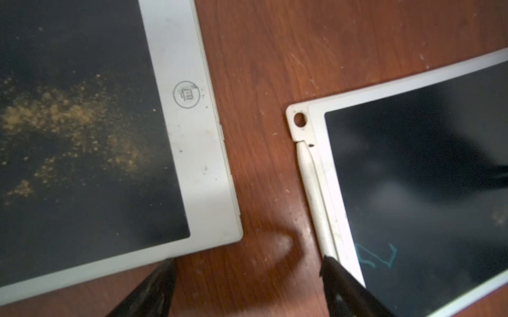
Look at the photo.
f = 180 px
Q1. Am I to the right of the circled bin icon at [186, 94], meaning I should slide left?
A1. Yes.

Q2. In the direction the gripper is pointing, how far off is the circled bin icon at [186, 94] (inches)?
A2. The circled bin icon at [186, 94] is 1.4 in ahead.

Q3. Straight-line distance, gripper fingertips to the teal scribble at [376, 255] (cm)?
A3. It's 8.0 cm.

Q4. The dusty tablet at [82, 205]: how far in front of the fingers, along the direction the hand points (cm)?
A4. About 0.7 cm, forward only.

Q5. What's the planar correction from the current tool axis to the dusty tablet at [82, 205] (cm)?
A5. To line the gripper up with the dusty tablet at [82, 205] in its own frame, it should move 8.3 cm to the left and 3.1 cm up.

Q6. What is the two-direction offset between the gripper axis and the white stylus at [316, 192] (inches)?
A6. In gripper coordinates, pointing the fingers straight at the white stylus at [316, 192] calls for a shift of 1.5 in to the right and 1.1 in up.

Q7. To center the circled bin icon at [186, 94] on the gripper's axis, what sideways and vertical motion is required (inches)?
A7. The in-plane displacement from the gripper axis to the circled bin icon at [186, 94] amounts to 1.3 in to the left and 3.0 in up.

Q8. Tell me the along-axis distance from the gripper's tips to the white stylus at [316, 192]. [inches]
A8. The white stylus at [316, 192]: 0.9 in.

